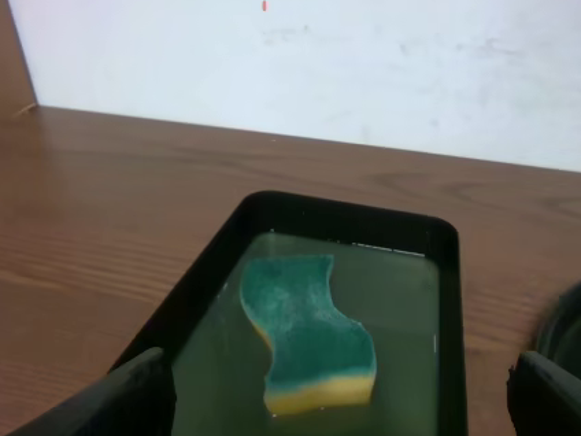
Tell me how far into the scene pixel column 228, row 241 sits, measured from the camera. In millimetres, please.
It's roughly 365 millimetres from the lens.
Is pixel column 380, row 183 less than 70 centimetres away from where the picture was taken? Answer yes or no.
yes
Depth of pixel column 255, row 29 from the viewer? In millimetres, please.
Roughly 558 millimetres.
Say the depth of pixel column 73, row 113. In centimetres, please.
It's roughly 68.1 centimetres from the lens.
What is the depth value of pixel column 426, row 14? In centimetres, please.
Depth: 49.6 centimetres.
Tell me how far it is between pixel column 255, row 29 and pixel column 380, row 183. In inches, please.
roughly 9.7 inches
